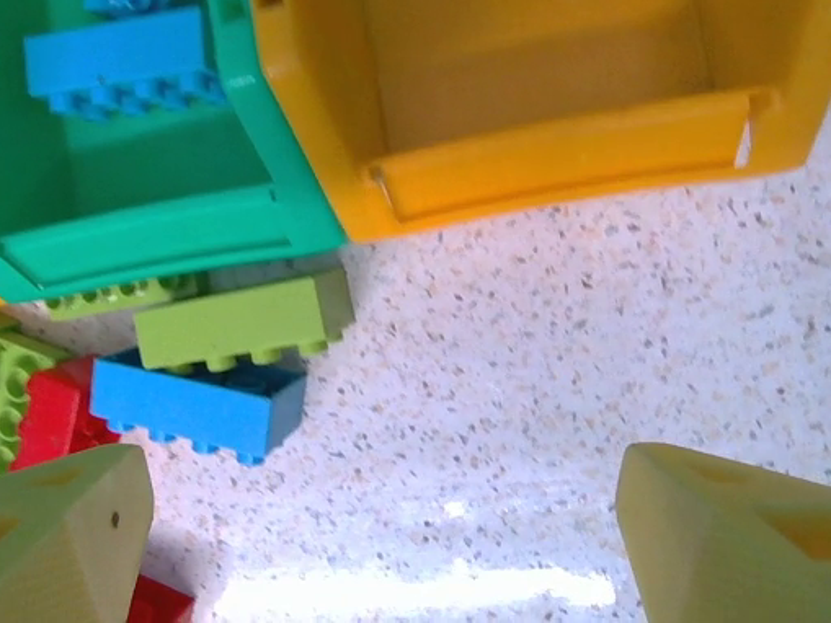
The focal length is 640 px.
- Left or right of the claw is the long lime brick @ 244,317?
- left
- What's the straight-line gap from fingertip to the dark blue brick @ 198,403? Roughly is fine. Don't use digits.
- one hundred twenty-three millimetres
- From the camera, how far is the long lime brick @ 244,317? Roughly is fine. Don't use digits.
- one hundred ninety-six millimetres
- Is the red brick @ 53,410 leftward or rightward of the gripper?
- left
- Estimate how far from the lens the red brick @ 53,410 is. Roughly is fine. Don't use digits.
- two hundred fourteen millimetres
